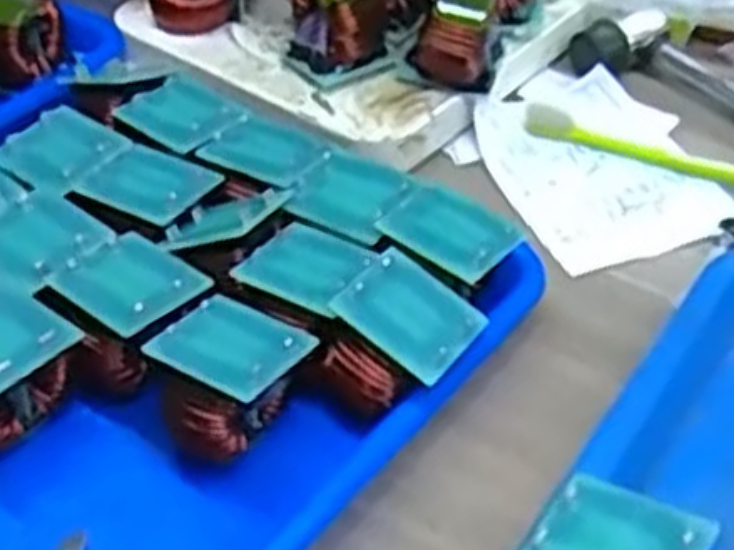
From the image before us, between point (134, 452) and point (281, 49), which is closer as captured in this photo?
point (134, 452)

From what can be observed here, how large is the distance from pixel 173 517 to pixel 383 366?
94mm

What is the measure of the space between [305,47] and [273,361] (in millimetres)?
226

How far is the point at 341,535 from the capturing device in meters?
0.428

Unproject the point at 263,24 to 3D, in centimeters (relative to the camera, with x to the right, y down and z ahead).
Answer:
(-5.8, -13.9, 64.4)

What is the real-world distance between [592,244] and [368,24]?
153mm

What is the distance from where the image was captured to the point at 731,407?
470mm

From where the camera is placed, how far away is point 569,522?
1.230ft

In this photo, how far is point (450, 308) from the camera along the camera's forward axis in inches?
17.43

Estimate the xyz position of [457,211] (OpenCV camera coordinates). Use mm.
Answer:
(36, -26, 481)

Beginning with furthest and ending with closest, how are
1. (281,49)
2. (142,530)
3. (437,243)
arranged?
(281,49) → (437,243) → (142,530)

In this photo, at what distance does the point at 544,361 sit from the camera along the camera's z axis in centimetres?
49.2

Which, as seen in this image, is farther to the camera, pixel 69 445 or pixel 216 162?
pixel 216 162

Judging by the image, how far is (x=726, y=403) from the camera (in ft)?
1.543

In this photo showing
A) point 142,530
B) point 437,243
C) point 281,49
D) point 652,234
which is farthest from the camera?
point 281,49

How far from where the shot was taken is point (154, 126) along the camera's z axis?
534mm

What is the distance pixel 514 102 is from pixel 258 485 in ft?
0.914

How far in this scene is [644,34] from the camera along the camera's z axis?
65.0 cm

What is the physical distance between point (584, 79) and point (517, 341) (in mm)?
203

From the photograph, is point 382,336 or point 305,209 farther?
point 305,209

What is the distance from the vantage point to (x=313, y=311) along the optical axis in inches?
17.18

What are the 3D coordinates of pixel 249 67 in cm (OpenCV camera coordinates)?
(-6.2, -10.9, 61.1)

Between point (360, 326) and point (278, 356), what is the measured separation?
0.032 meters
